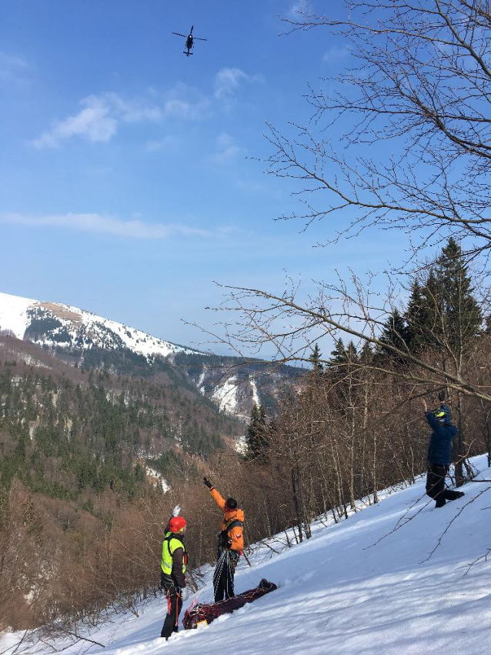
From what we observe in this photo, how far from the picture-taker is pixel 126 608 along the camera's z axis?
2356 centimetres

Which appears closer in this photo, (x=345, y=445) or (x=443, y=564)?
(x=443, y=564)

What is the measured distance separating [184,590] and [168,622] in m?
0.52

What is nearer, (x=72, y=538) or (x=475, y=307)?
(x=475, y=307)

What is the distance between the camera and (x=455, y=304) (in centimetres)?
636

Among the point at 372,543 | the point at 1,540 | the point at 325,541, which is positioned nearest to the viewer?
the point at 372,543

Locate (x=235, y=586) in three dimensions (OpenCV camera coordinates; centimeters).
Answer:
(-21, 521, 909)

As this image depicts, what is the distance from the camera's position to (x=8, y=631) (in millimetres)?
33500

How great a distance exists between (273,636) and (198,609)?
3.00 meters

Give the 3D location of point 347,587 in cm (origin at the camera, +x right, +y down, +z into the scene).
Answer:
(110, 281, 488)

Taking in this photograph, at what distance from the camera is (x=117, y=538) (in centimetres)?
2995

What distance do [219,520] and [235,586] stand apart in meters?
16.3

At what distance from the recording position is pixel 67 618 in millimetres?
24797

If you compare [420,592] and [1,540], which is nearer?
[420,592]

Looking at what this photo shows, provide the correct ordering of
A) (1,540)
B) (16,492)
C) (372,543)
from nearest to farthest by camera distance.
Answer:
(372,543), (1,540), (16,492)

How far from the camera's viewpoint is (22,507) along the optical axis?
39.4 m

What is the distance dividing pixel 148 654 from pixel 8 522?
33.7 metres

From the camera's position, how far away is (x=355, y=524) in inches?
355

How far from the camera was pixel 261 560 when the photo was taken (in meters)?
13.6

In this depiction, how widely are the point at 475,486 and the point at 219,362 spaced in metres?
6.61

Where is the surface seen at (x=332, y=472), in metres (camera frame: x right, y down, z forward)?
(3.39, 5.70, 17.70)

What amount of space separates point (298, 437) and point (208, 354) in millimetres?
852

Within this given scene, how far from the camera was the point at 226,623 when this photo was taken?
5984 mm
